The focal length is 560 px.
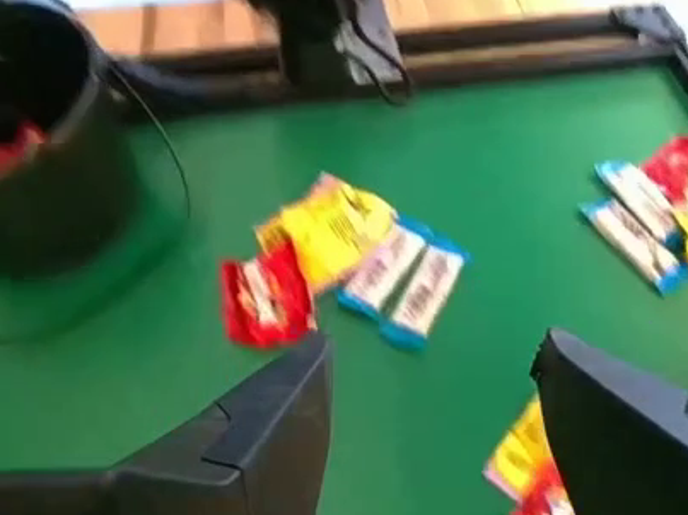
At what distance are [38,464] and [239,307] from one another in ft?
0.527

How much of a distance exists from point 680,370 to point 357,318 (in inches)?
9.33

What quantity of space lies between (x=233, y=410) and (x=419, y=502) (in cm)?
31.1

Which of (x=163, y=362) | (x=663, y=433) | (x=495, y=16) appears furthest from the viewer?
(x=495, y=16)

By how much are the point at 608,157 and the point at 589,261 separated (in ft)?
0.388

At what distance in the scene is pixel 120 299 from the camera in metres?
0.432

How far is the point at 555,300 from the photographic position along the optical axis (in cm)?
41.3

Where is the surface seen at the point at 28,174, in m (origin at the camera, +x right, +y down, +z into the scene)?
(-0.182, -0.048, 0.335)

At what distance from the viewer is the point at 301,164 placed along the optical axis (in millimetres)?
495

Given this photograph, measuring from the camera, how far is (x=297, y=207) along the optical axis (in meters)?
0.456

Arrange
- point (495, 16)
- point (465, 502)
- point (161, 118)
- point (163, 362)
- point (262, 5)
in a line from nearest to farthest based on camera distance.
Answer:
point (465, 502) → point (163, 362) → point (262, 5) → point (161, 118) → point (495, 16)

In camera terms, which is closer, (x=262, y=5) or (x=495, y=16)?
(x=262, y=5)

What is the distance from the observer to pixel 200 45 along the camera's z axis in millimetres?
582

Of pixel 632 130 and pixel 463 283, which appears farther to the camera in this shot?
pixel 632 130

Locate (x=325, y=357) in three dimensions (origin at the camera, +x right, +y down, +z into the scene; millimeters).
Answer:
(-3, 16, 92)

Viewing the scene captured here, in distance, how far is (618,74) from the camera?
543 mm

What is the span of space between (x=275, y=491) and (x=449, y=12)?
61.3cm

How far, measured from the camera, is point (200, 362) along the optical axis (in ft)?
1.316

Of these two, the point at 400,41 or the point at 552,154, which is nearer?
the point at 552,154

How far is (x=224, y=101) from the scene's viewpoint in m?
0.525

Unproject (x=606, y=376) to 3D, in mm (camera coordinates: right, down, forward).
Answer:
(39, 17, 78)

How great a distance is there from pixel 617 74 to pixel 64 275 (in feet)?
1.782

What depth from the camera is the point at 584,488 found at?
0.081 metres
